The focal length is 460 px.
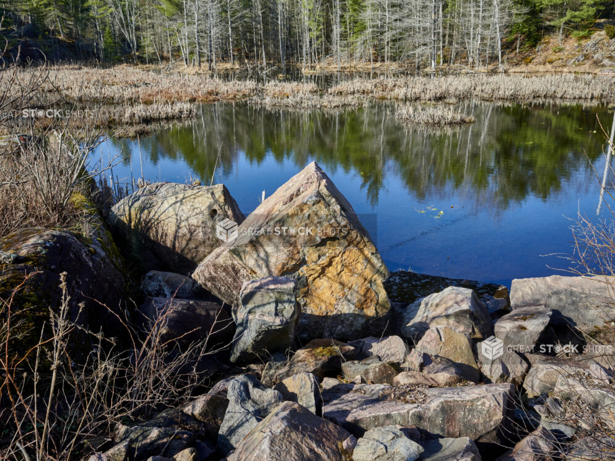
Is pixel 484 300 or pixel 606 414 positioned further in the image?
pixel 484 300

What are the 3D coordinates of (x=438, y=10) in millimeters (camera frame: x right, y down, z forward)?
(10949, -18498, 38480)

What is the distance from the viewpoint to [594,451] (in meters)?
2.26

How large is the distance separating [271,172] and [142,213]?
678 centimetres

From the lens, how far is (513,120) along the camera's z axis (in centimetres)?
1785

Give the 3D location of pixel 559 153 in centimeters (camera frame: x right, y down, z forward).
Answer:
(725, -223, 1330)

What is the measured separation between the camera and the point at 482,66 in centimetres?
3936

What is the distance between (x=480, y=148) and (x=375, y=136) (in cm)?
352

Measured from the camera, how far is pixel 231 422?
2794 mm

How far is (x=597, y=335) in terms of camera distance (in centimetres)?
453

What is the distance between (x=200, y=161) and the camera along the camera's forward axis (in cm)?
1304

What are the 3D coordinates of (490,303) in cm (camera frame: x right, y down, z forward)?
(219, 88, 551)

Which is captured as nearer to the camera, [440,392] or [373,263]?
[440,392]

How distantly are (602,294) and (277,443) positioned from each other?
12.9 ft

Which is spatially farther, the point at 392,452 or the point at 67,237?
the point at 67,237

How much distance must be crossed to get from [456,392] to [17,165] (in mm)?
5163

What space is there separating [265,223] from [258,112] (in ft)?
54.8

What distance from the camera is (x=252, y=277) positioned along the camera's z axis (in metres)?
4.67

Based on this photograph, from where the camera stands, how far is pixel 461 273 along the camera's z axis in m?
6.52

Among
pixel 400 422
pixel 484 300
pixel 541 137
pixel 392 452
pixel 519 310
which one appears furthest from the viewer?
pixel 541 137

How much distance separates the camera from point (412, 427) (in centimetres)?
270

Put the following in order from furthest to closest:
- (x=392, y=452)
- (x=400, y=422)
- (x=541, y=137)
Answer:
(x=541, y=137) → (x=400, y=422) → (x=392, y=452)

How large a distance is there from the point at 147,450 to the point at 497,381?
2719 mm
